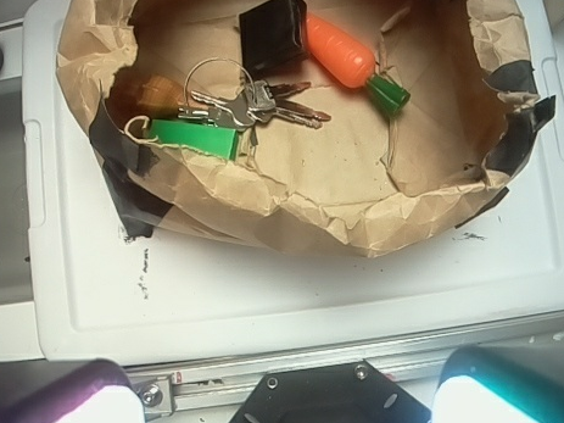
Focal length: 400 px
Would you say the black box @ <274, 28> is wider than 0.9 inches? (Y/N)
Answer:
Y
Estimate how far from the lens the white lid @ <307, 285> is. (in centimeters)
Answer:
It's 28.7 centimeters away.
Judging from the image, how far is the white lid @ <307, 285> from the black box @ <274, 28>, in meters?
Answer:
Somewhere around 0.181 meters.
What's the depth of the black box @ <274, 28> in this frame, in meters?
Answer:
Estimated at 0.275 meters.
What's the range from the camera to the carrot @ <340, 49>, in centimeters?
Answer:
27.9 centimeters or so.
